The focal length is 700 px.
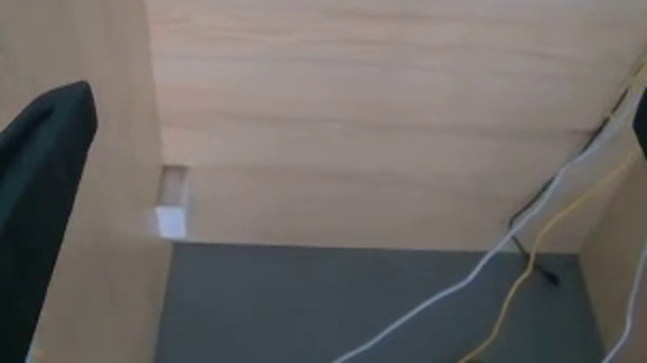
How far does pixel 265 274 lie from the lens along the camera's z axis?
125.5 centimetres

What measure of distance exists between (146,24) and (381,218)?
1.773 ft

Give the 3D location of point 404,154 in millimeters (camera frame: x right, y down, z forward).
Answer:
(129, -43, 1124)

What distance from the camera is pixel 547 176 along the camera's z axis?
116.9 centimetres

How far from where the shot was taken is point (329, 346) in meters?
1.188

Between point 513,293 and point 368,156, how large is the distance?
380mm

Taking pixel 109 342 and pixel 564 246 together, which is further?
pixel 564 246

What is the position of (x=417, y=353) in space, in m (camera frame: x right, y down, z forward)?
(0.155, 0.279, 1.196)

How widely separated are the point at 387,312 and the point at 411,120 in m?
0.355

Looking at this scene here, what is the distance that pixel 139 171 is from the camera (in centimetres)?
92.7

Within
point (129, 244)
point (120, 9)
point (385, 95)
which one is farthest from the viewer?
point (385, 95)

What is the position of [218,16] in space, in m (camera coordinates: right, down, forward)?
(-0.133, -0.213, 0.909)

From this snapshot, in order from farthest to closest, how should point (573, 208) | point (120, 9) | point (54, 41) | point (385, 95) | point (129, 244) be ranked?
1. point (573, 208)
2. point (385, 95)
3. point (129, 244)
4. point (120, 9)
5. point (54, 41)

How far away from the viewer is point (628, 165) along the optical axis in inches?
45.06

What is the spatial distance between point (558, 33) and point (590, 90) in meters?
0.126

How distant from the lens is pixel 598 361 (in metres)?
1.216

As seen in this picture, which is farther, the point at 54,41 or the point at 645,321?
the point at 645,321

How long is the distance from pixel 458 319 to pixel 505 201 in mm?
214

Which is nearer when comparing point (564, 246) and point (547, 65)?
point (547, 65)

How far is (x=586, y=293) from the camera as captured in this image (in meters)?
1.284

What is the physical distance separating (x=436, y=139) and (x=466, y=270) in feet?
0.996

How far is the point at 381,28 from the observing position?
3.056 feet

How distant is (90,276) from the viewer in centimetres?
71.3
